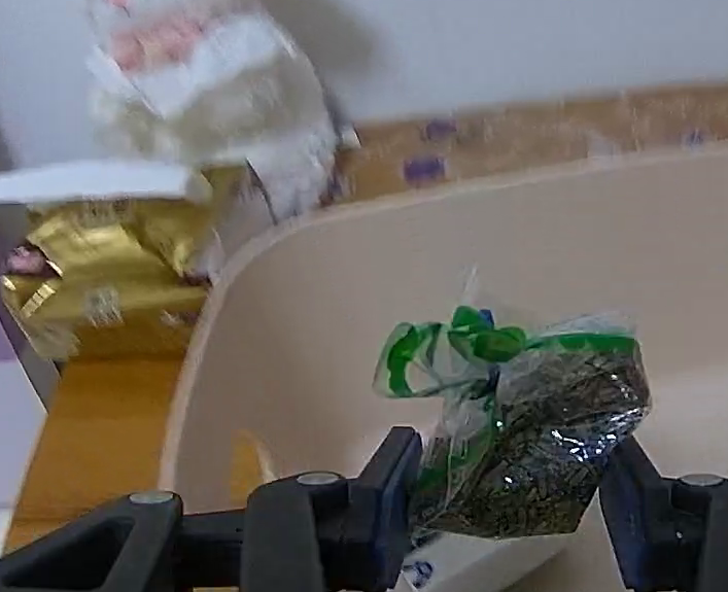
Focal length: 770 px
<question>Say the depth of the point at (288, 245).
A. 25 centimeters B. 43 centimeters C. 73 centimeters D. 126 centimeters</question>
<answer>A</answer>
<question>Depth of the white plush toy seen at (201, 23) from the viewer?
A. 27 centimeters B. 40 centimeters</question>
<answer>B</answer>
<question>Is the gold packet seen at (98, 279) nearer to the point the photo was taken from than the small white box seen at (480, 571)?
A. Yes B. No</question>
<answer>B</answer>
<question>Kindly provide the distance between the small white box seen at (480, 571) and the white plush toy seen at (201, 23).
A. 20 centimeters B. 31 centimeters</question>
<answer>B</answer>
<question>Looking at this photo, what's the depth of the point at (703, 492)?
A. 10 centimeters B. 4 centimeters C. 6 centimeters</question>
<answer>A</answer>
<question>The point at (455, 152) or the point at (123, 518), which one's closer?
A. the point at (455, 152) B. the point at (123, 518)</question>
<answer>B</answer>
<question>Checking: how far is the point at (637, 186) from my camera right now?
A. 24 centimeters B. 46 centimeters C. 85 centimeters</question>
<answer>A</answer>
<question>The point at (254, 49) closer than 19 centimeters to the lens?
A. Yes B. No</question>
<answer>B</answer>
